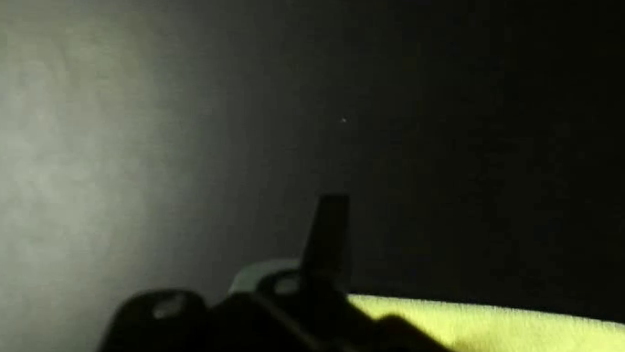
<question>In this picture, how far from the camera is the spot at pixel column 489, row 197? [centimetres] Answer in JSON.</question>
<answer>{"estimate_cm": 45.3}</answer>
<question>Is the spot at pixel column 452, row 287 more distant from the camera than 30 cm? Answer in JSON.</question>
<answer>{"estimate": true}</answer>
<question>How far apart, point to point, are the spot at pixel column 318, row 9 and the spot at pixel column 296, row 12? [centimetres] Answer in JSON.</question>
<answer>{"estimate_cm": 1.6}</answer>
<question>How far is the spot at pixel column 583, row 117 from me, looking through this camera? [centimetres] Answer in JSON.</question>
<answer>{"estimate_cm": 43.1}</answer>
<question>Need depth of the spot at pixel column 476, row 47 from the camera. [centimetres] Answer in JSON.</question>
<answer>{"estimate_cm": 43.8}</answer>
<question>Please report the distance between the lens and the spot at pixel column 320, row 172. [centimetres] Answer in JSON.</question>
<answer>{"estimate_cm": 47.7}</answer>
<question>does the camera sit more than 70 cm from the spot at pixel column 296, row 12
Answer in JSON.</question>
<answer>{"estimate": false}</answer>
